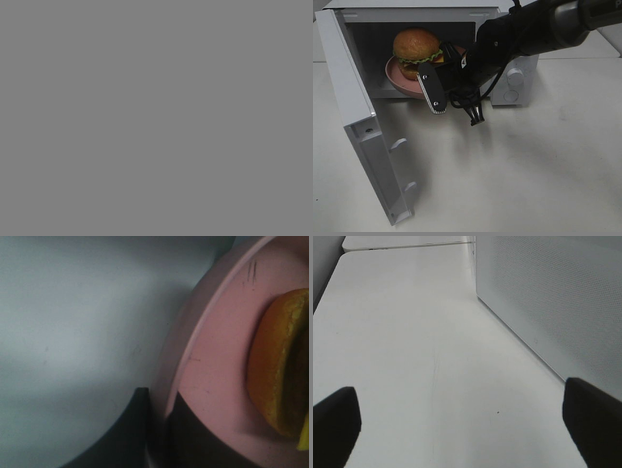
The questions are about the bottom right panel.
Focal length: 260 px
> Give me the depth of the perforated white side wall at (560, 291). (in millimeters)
332 millimeters or so.
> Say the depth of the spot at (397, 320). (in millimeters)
Depth: 526 millimeters.
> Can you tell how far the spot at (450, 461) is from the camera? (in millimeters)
The spot at (450, 461) sits about 358 millimeters away.
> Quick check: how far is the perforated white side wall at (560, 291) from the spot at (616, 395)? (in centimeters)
My estimate is 15 centimeters.
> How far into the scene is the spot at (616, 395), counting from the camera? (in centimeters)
33 centimeters.
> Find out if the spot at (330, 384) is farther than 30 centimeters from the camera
Yes
